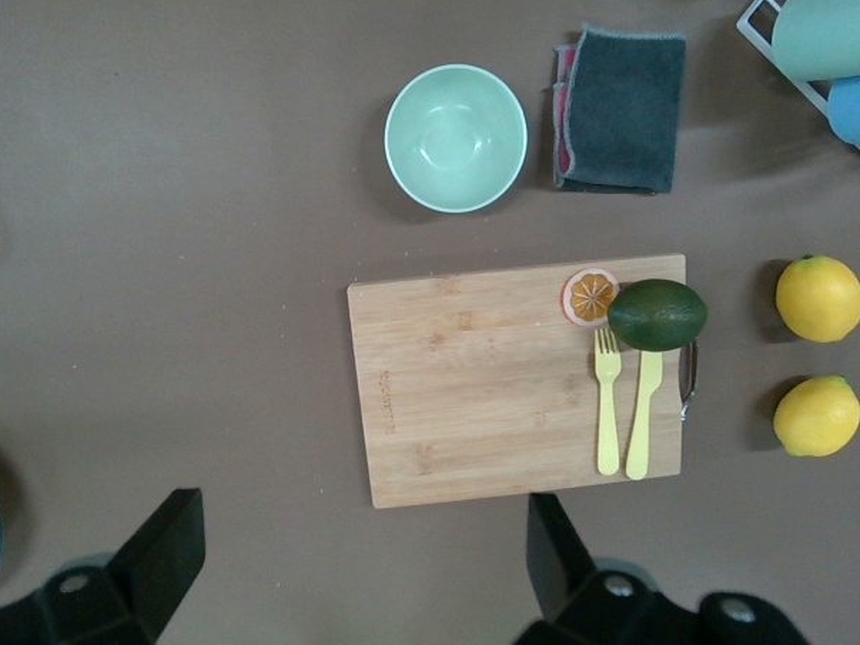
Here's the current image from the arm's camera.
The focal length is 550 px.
(1) What's the depth to the green bowl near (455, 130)? Tell me briefly.
Solution: The scene depth at the green bowl is 19.5 inches.
(2) Quick one: in the hand's frame, is the dried orange slice up or down from the tool line, and how far? Answer in a sentence.
Solution: Measured in the wrist cam image, the dried orange slice's vertical distance from the end effector's aim line is 1.3 inches up.
(3) Align with the cutting board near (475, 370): left or right? Tell me briefly.
Solution: Measured against the claw, the cutting board lies right.
(4) what's the forward distance to the cutting board from the fingertips along the tool axis
Answer in a sentence.
Solution: Moving straight along its axis, the tool tip reaches the level of the cutting board after 14.9 inches.
(5) Is the target, the dried orange slice, left or right of where the fingers are? Answer in a sentence.
Solution: Relative to my fingers, the dried orange slice is on my right.
(6) How far forward is the dried orange slice, measured from the fingertips along where the gripper points? Answer in a sentence.
Solution: The forward distance from the fingertips along the gripper's pointing direction to the dried orange slice is 14.5 inches.
(7) What is the vertical displacement of the green bowl from the gripper axis in the gripper frame? Answer in a sentence.
Solution: To bring the jaws onto the green bowl vertically in the wrist view, the gripper should travel 6.9 inches up.
